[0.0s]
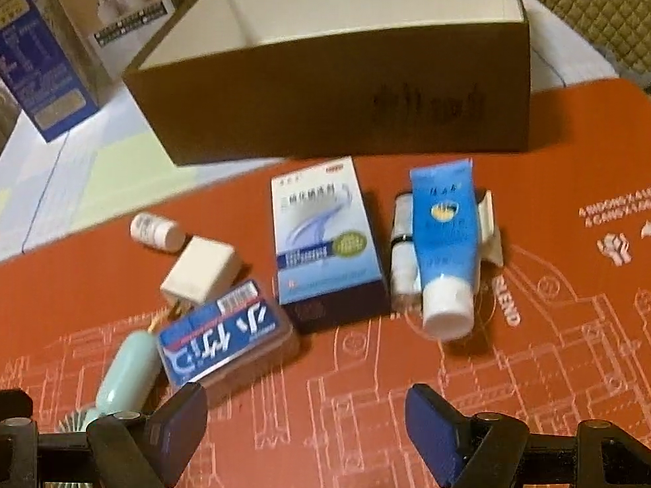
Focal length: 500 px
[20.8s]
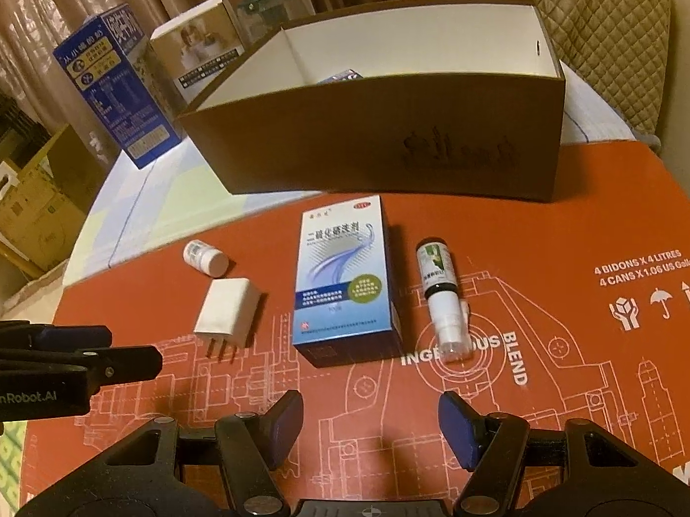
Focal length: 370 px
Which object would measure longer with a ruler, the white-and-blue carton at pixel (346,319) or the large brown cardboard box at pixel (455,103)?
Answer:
the large brown cardboard box
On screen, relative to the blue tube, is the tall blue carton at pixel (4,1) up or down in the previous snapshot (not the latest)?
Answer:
up
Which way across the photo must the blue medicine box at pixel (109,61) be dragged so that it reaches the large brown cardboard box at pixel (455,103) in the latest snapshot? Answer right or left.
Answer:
right
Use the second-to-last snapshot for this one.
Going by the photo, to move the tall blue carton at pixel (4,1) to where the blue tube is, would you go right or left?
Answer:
right
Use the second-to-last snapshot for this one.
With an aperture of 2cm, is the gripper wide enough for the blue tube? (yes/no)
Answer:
no
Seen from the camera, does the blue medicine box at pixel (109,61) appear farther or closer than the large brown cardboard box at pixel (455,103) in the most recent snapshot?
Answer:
farther
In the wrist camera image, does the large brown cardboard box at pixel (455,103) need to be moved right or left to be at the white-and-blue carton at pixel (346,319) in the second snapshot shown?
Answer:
left
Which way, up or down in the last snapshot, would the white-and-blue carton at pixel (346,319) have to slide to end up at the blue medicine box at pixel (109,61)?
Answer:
up
